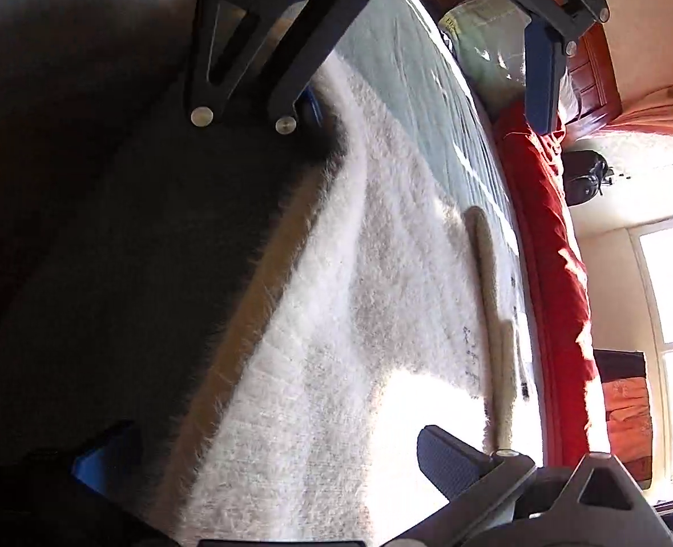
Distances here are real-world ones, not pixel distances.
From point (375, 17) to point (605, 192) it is 220.7 cm.
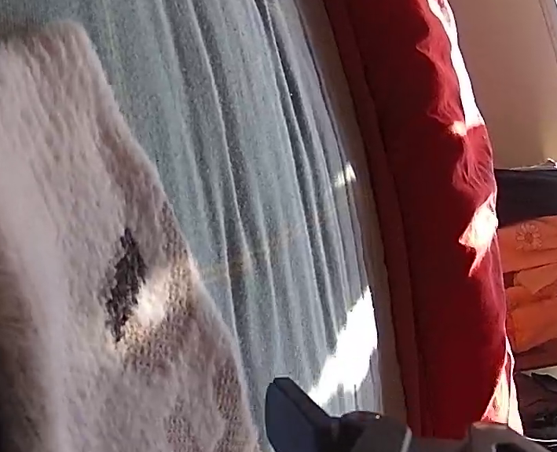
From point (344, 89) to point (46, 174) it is 52.1 cm.
